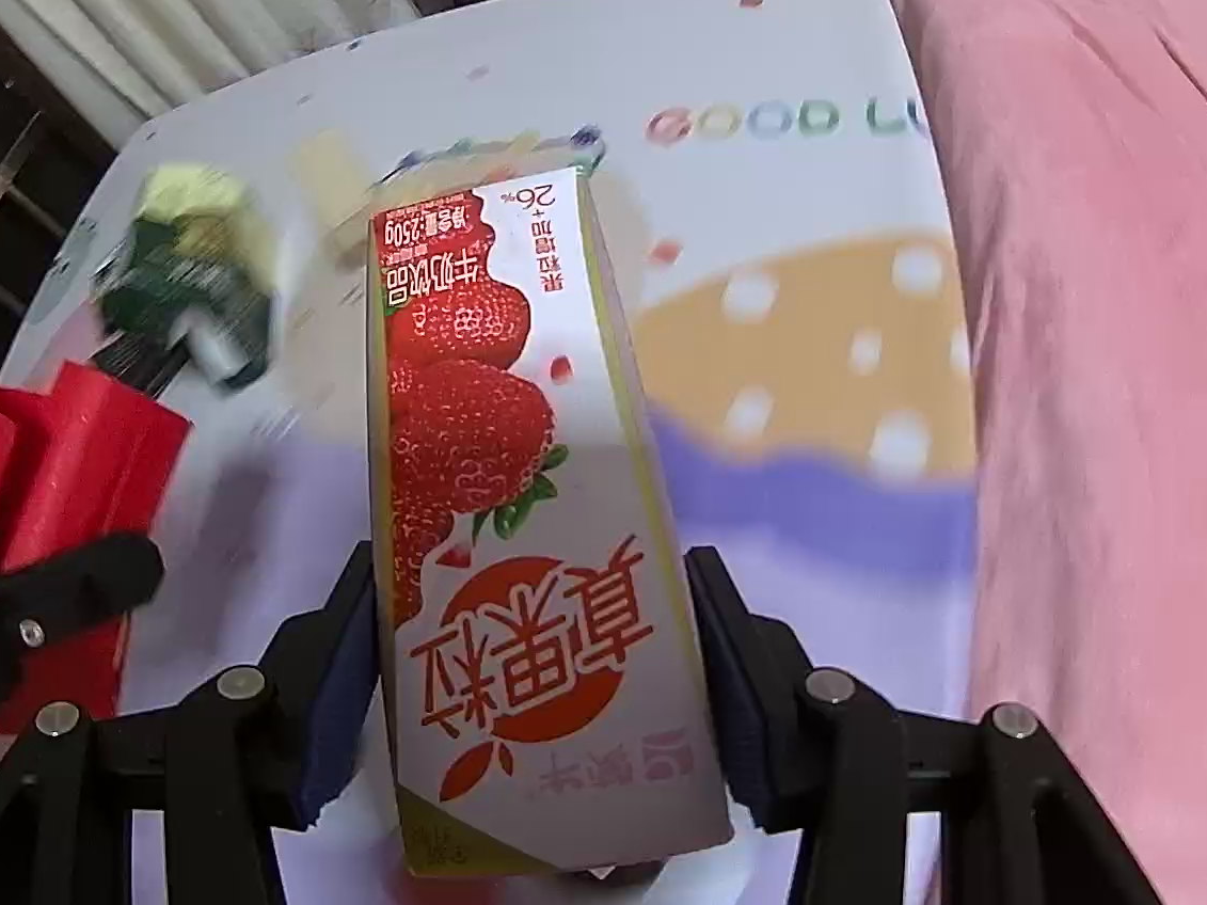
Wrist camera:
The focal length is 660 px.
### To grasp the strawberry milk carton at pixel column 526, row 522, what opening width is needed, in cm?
4.9 cm

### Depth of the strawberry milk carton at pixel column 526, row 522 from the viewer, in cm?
10.4 cm

